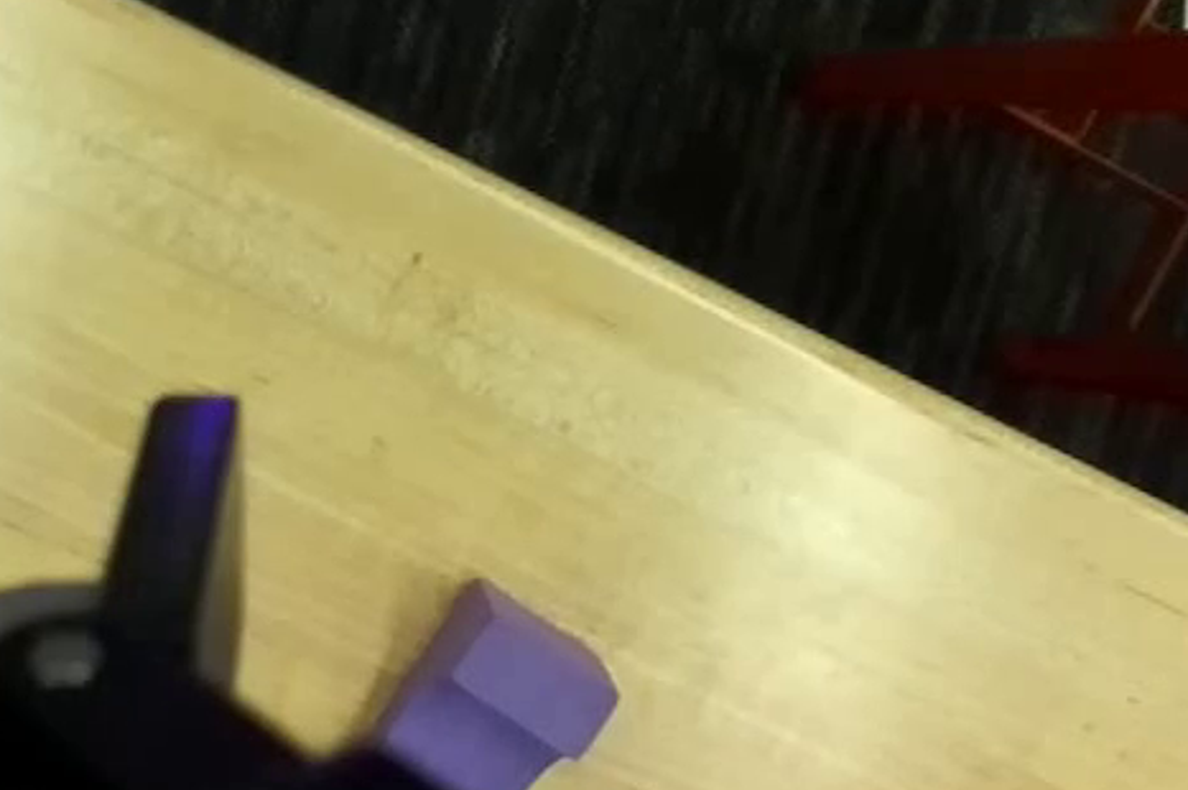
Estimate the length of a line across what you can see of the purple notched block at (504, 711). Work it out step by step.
Real size ~ 4.4 cm
Opposite edges: (421, 656), (576, 759)
Size in pixels = sqrt((576 - 421)**2 + (759 - 656)**2) = 186 px
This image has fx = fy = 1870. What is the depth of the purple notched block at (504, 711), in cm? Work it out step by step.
Distance = focal length * real size / size in pixels = 1870 * 4.4 / 186 = 44.2 cm
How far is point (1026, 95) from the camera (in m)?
1.137
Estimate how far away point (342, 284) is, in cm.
47.3
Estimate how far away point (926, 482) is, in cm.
48.4
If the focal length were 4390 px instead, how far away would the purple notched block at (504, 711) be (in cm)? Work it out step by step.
Distance = focal length * real size / size in pixels = 4390 * 4.4 / 186 = 103.8 cm
